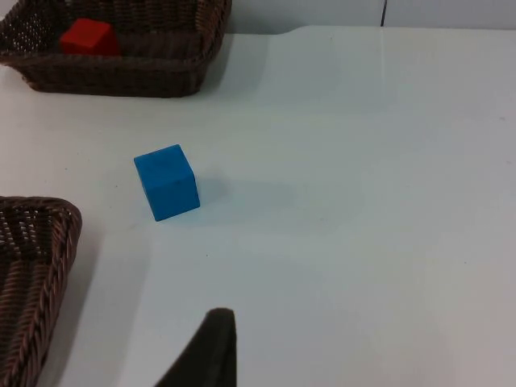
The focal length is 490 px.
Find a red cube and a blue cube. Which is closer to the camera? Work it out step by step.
Red cube: at (90, 36), depth ≈ 61.3 cm
Blue cube: at (167, 177), depth ≈ 47.6 cm
Comparison: 47.6 < 61.3
Closer to the camera: blue cube
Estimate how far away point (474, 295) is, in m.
0.434
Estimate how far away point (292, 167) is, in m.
0.547
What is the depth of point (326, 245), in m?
0.476
